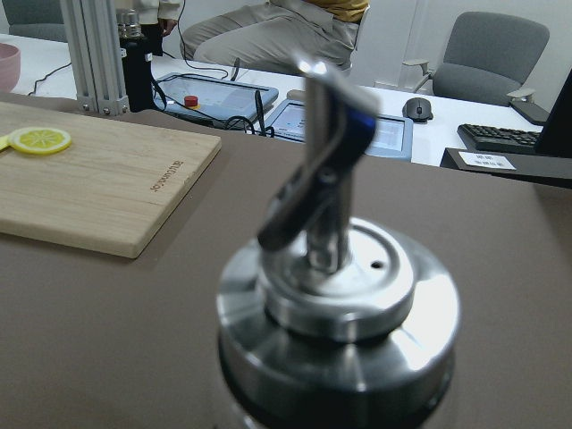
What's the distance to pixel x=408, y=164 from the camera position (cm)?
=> I'd estimate 56.4cm.
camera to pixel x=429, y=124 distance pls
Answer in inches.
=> The depth is 38.6in.
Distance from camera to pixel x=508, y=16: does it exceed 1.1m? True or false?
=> true
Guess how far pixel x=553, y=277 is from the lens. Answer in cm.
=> Roughly 38.9cm from the viewpoint.
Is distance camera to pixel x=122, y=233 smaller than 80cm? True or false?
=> true
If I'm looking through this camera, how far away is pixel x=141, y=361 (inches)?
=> Approximately 11.0in.
